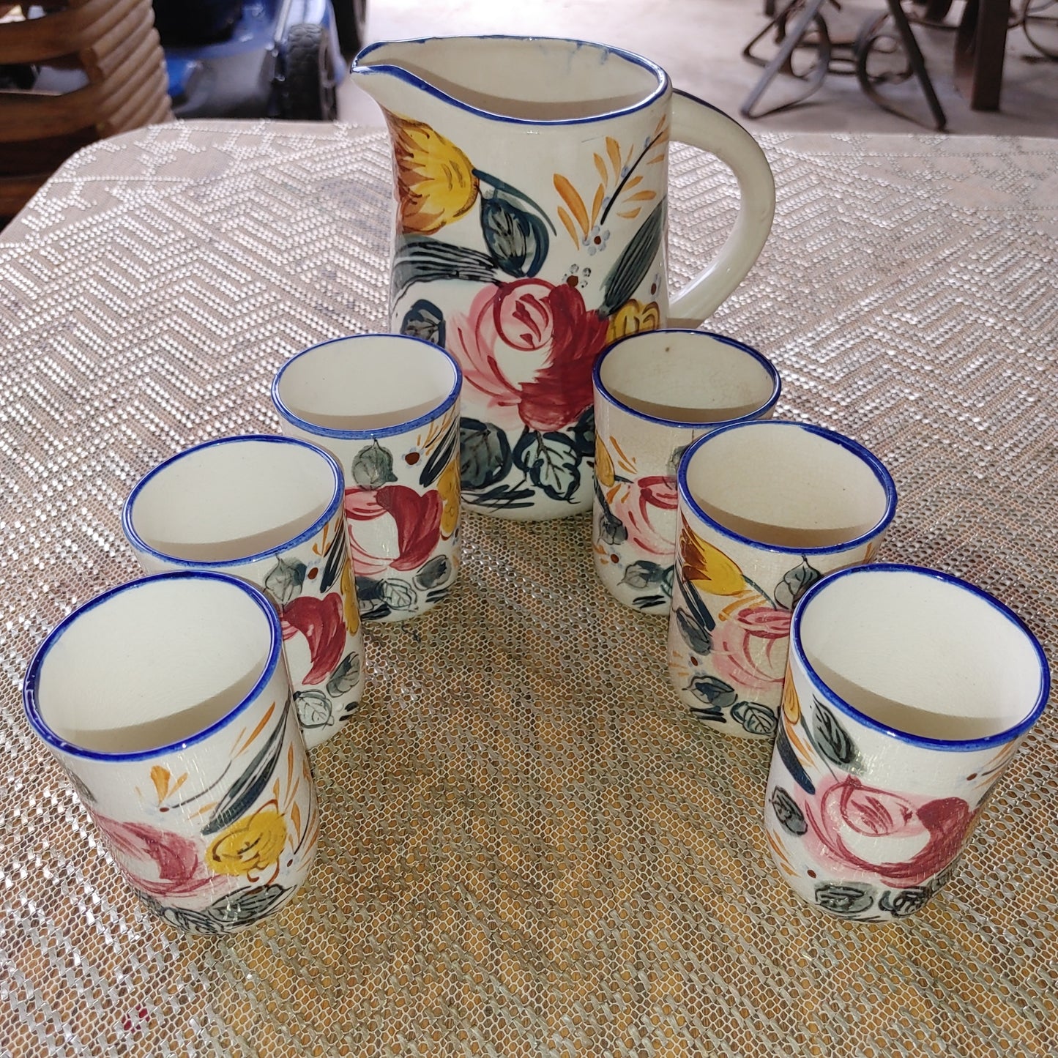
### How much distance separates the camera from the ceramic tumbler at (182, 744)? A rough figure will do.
Approximately 49 centimeters

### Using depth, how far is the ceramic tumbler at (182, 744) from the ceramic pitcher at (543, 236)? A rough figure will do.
Approximately 26 centimeters

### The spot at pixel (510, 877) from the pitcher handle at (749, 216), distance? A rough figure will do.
Approximately 32 centimeters

